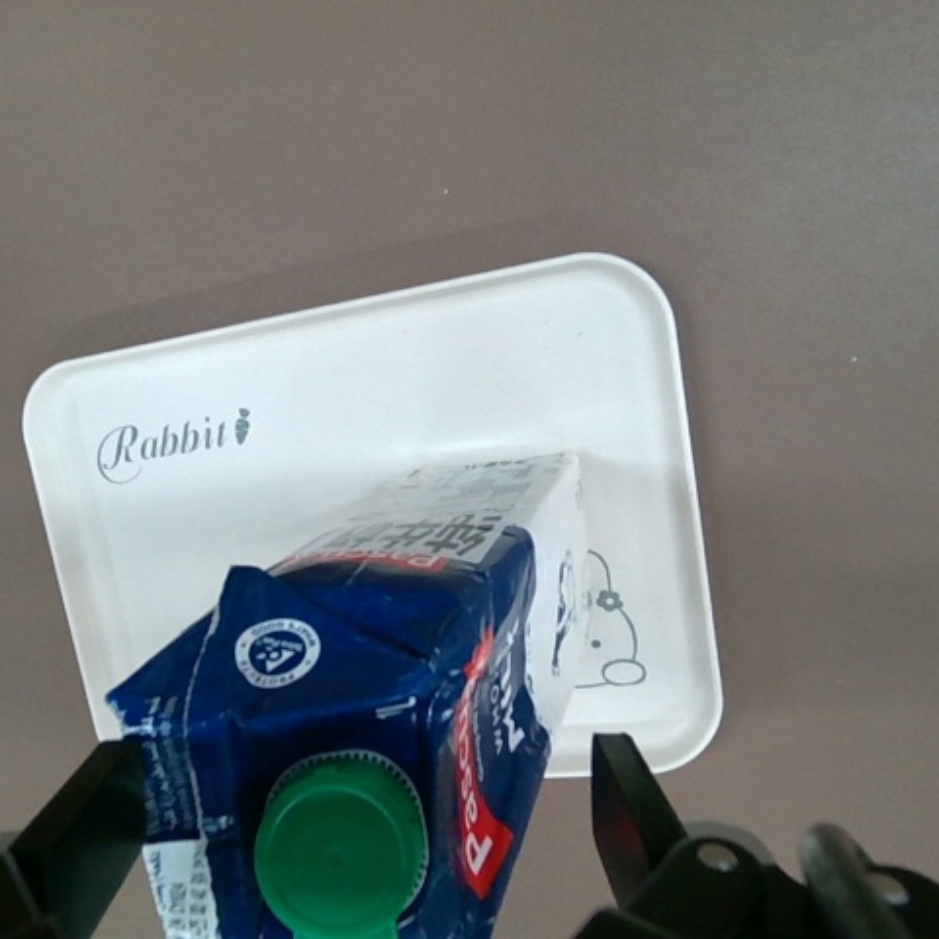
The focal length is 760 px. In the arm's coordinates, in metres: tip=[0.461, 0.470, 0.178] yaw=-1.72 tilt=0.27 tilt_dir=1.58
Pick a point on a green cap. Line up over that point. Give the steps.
Green cap: at (343, 840)
Where the gripper would land: (369, 748)
Offset right in the image ≈ 0.007 m (as if seen from straight overhead; perspective puts the point's pixel left of the landing spot)
Offset up in the image ≈ 0.004 m
Image right, in the arm's axes = (cos(yaw), sin(yaw)) = (cos(-1.72), sin(-1.72)) = (-0.149, -0.989)
Image up, in the arm's axes = (-sin(yaw), cos(yaw)) = (0.989, -0.149)
Move = offset right × image right + offset up × image up = 0.007 × (-0.149, -0.989) + 0.004 × (0.989, -0.149) = (0.003, -0.008) m
New position = tip + move = (0.461, 0.470) + (0.003, -0.008) = (0.464, 0.462) m
Length of the move = √(0.003² + (-0.008)²) = 0.009 m
Lined up before moving (within 0.02 m)? 0.009 < 0.02, so yes
